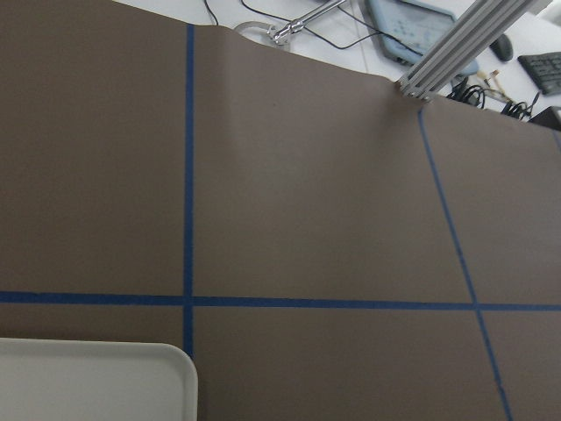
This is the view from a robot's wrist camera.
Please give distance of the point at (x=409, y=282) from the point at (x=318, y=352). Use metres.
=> About 0.172 m
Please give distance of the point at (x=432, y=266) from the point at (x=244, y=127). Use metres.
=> About 0.321 m
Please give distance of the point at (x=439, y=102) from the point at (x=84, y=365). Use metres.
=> About 0.701 m
